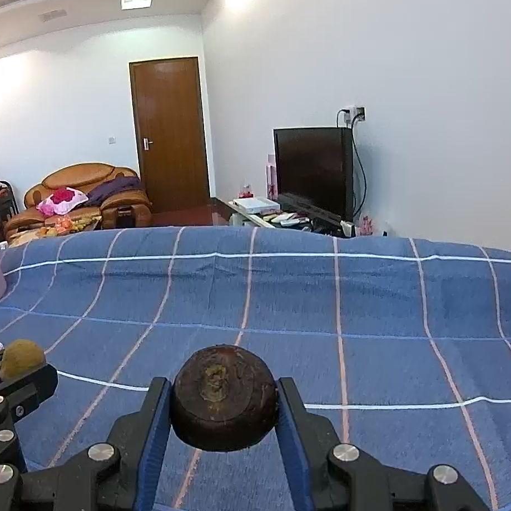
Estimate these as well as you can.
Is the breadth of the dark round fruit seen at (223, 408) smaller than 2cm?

No

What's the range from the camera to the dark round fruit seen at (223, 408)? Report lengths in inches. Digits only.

4.1

